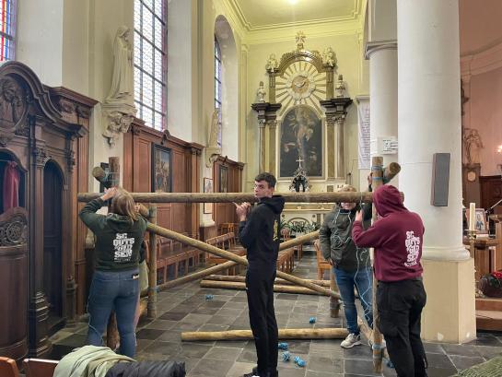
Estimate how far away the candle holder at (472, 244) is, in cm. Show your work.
Endpoints: (474, 230), (472, 257)
Physical span ≈ 39.4 cm
Span in pixels = √((474 − 472)² + (257 − 230)²) = 27 px
Focal length ≈ 380 px
Distance from the camera = focal length × physical span ÷ span in pixels = 380 × 39.4 ÷ 27 = 554.5 cm
